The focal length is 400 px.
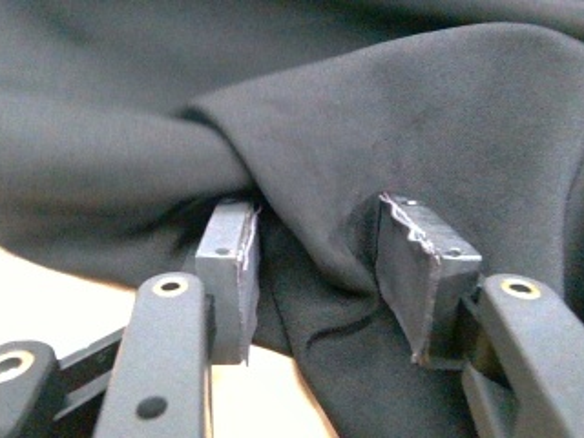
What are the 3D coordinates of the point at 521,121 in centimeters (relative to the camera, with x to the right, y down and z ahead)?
(6.3, -2.7, 11.0)

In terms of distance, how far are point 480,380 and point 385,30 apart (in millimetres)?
134

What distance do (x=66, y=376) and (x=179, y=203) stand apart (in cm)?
5.2

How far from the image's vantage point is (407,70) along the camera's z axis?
0.107 m

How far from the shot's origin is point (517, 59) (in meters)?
0.110

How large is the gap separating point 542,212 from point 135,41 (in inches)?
5.65

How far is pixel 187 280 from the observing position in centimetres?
7.3

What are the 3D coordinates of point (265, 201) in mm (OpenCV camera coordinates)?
(-7, -5, 109)

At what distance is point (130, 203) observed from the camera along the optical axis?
0.324ft

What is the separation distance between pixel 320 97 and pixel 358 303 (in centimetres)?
5.5

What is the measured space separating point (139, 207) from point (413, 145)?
77 millimetres

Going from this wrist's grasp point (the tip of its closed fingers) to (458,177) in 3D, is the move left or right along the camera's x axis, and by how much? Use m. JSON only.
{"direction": "right", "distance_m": 0.041}

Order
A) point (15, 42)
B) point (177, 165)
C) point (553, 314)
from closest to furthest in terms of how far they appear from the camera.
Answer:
point (553, 314), point (177, 165), point (15, 42)

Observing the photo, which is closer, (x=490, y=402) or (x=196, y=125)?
(x=490, y=402)

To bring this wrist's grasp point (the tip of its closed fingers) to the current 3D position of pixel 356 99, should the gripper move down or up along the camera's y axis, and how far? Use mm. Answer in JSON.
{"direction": "up", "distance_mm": 34}

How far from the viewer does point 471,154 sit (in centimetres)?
11.3

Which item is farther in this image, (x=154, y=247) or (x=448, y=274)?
(x=154, y=247)

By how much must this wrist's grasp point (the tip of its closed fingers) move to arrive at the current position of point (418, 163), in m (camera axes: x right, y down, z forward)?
(0.030, -0.018, 0.003)

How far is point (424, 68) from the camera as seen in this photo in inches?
4.26

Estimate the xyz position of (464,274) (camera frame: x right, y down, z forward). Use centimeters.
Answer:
(3.3, 1.1, 7.7)

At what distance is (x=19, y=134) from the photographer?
9.7 centimetres

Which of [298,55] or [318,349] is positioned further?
[298,55]

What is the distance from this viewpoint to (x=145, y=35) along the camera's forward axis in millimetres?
144

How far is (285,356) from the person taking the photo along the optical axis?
0.342 feet

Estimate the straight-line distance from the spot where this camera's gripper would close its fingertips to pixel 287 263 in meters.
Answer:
0.013

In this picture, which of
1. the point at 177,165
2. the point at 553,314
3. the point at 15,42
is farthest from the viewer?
the point at 15,42
